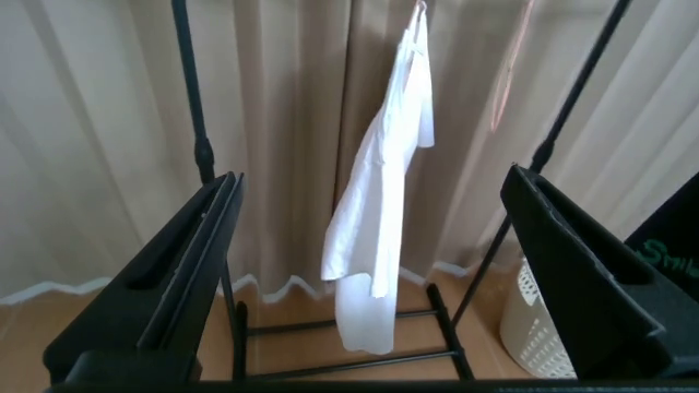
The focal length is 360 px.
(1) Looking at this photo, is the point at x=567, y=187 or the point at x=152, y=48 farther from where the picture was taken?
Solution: point at x=567, y=187
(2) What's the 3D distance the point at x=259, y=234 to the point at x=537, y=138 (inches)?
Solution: 36
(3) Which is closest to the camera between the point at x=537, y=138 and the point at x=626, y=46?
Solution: point at x=626, y=46
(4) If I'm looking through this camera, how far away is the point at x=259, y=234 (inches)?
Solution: 46
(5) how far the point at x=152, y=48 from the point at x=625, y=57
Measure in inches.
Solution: 46
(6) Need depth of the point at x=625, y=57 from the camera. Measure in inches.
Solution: 37
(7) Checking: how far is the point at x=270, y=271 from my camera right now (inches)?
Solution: 50
